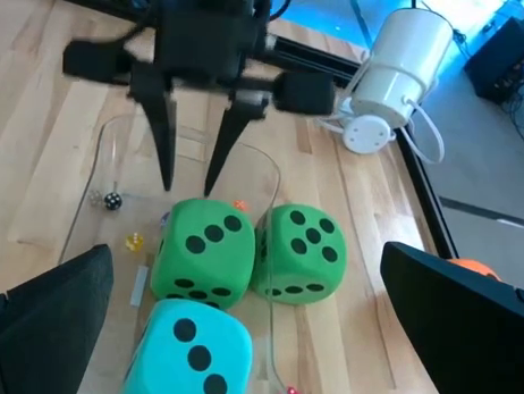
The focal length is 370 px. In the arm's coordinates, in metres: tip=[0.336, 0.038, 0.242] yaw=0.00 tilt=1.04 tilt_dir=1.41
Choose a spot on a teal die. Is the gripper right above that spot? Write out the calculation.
Teal die: at (191, 352)
Spot straight below the gripper: (168, 388)
Error right in the image ≈ 0.014 m
Error up in the image ≈ 0.024 m
Image right, in the arm's axes = (cos(yaw), sin(yaw)) = (cos(0.00), sin(0.00)) = (1.000, 0.000)
Image up, in the arm's axes = (-sin(yaw), cos(yaw)) = (0.000, 1.000)
Move = error right × image right + error up × image up = 0.014 × (1.000, 0.000) + 0.024 × (0.000, 1.000) = (0.014, 0.024) m
New position = tip + move = (0.336, 0.038) + (0.014, 0.024) = (0.350, 0.062) m
Distance to move = √(0.014² + 0.024²) = 0.028 m
Lined up (within 0.02 m)? 0.028 ≥ 0.02, so no
